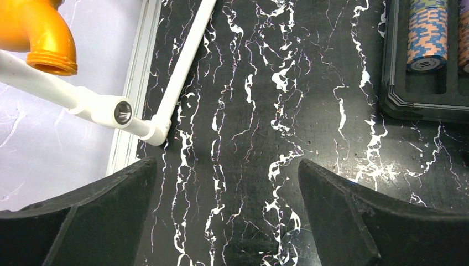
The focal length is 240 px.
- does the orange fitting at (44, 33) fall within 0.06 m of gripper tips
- No.
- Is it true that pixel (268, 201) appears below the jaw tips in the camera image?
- Yes.
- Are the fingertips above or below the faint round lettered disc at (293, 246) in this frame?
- Above.
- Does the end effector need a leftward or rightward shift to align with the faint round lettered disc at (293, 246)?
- Right.
